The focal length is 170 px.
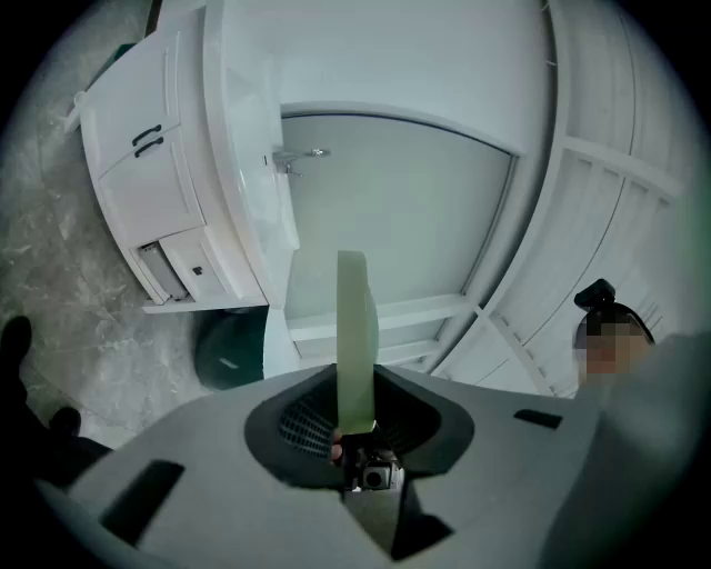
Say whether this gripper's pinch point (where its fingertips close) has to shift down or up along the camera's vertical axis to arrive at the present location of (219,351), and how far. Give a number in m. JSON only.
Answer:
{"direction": "down", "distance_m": 0.349}

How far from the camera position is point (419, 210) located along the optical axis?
1.163 metres

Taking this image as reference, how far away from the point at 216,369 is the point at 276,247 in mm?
811

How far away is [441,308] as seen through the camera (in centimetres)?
177.9

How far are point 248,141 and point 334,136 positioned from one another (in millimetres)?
498

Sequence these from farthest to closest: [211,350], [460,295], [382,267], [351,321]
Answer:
[460,295] → [382,267] → [211,350] → [351,321]

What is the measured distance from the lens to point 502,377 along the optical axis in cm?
158.7

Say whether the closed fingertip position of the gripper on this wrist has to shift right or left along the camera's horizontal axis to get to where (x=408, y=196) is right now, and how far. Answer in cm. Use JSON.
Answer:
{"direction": "right", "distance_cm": 35.2}

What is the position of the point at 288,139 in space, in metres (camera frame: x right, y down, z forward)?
(-0.390, -0.817, 0.737)

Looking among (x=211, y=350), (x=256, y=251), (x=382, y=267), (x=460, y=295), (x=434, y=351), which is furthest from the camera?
(x=434, y=351)

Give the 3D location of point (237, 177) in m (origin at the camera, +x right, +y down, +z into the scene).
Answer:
(-0.299, -0.265, 0.324)

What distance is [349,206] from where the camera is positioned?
107.0cm

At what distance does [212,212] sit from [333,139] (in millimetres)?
800

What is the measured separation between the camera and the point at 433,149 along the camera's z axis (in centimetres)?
87.8

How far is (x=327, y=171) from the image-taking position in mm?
901

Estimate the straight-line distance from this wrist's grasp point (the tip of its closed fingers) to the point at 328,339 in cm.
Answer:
211.3

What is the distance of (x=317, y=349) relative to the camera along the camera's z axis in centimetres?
221.6

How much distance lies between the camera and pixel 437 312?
1802mm

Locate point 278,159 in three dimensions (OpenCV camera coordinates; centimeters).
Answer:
(-36.8, -58.0, 63.5)

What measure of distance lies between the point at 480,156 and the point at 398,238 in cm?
93.2

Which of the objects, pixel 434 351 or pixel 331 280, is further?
pixel 434 351

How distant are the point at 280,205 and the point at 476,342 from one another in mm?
2795

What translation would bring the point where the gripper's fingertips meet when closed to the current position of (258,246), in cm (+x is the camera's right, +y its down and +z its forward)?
(-31.1, -16.8, 35.5)

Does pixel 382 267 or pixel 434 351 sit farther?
pixel 434 351

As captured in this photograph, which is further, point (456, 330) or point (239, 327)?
point (456, 330)

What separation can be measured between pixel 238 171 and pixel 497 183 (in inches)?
69.65

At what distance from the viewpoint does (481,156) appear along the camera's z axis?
91.0 cm
